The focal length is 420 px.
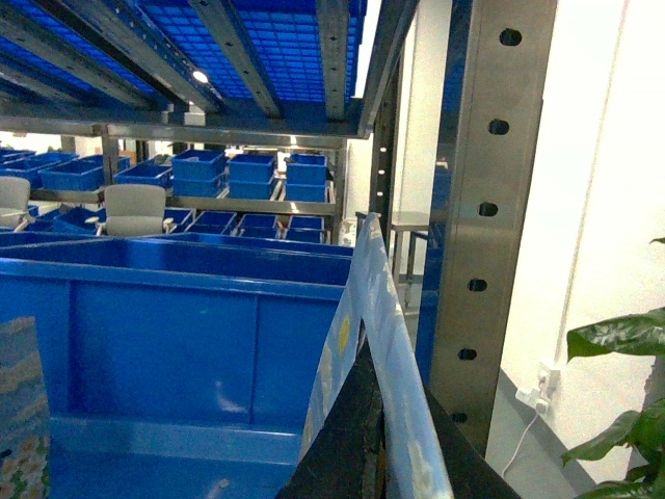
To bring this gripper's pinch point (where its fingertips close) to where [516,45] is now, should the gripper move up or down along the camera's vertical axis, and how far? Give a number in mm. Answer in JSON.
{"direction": "up", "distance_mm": 140}

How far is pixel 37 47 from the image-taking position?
59.0cm

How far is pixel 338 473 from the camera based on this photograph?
0.061 metres

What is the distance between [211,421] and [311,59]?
0.560 m

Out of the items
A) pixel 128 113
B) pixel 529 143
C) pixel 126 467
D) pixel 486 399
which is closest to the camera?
pixel 529 143

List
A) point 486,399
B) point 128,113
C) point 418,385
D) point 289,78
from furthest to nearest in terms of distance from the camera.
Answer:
point 128,113
point 289,78
point 486,399
point 418,385

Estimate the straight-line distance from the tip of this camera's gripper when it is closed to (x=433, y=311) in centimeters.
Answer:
18.8

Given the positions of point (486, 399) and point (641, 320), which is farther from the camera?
point (641, 320)

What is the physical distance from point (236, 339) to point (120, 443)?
6.15 inches

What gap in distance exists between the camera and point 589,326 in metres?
0.888

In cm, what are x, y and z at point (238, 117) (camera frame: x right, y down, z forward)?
(-23.8, -32.5, 97.2)

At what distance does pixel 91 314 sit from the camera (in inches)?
16.57

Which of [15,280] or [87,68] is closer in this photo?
[15,280]

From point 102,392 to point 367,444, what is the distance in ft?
1.503

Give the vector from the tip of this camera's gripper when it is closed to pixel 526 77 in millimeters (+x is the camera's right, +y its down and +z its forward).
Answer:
(96, -124, 132)

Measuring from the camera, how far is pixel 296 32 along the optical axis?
1.877 ft

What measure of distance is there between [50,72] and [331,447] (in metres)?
0.976

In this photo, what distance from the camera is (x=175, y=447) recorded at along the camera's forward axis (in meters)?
0.418

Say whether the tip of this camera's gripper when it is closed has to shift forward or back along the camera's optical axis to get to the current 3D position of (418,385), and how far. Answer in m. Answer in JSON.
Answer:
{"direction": "back", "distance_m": 0.029}

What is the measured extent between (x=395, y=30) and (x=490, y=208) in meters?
0.297

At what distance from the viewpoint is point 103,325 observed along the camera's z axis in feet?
1.388

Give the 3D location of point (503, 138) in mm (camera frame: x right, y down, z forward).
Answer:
(95, -69, 241)

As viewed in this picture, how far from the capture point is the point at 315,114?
966 millimetres

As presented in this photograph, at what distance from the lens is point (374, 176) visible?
0.907 metres

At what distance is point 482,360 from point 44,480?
0.353m

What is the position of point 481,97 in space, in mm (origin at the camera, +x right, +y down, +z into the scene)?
(80, -91, 236)

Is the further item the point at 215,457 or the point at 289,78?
the point at 289,78
